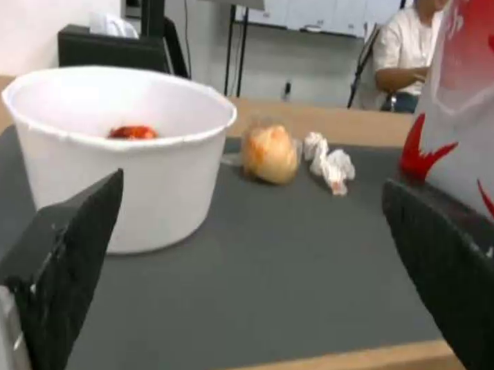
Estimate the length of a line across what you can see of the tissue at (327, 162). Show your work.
True span ≈ 5.7 cm
Edge pixels: (316, 175), (341, 149)
Span in pixels = sqrt((341 - 316)^2 + (175 - 149)^2) = 36 px
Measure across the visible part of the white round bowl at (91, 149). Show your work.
True span ≈ 18.8 cm
Edge pixels: (15, 126), (214, 186)
Span in pixels = sqrt((214 - 15)^2 + (186 - 126)^2) = 208 px
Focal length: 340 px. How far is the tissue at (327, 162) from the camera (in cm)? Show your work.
Depth = focal length * true span / span in pixels = 340 * 5.7 / 36 = 53.8 cm
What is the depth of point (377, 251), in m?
0.391
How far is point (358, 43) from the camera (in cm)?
318.2
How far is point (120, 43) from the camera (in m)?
0.651
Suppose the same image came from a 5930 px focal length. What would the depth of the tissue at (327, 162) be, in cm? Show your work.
Depth = focal length * true span / span in pixels = 5930 * 5.7 / 36 = 938.9 cm
